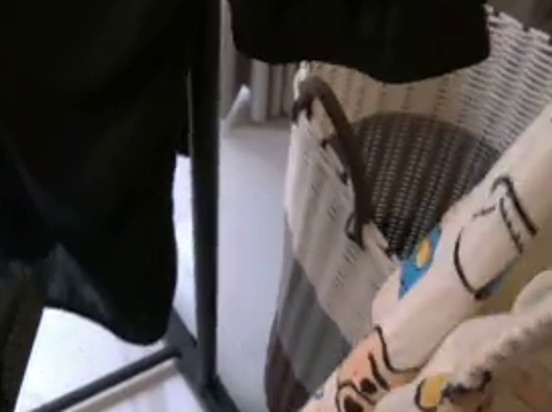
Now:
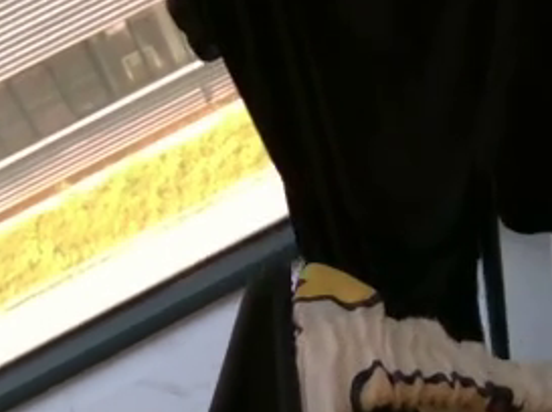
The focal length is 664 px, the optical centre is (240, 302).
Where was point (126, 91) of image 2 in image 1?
out of view
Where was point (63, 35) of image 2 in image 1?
out of view
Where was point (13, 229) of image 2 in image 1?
out of view
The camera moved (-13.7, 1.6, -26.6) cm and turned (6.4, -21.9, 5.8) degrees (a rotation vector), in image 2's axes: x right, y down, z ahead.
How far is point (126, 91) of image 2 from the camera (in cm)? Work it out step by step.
In image 1: out of view, so can't triangulate
Depth by eye: about 298.5 cm
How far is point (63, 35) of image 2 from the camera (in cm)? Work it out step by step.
In image 1: out of view, so can't triangulate
Depth by eye: about 279.4 cm
